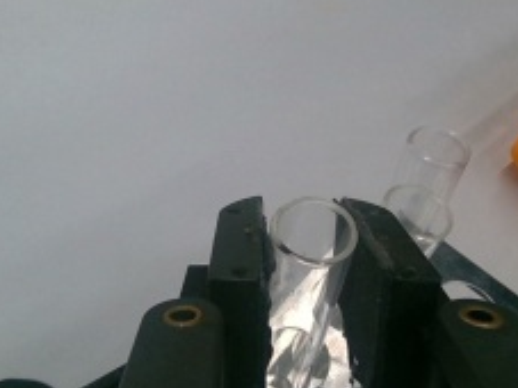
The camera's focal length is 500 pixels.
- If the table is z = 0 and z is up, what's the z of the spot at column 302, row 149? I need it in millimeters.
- 0mm
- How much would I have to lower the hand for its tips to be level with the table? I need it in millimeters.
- 95mm
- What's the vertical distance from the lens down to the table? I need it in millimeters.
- 187mm
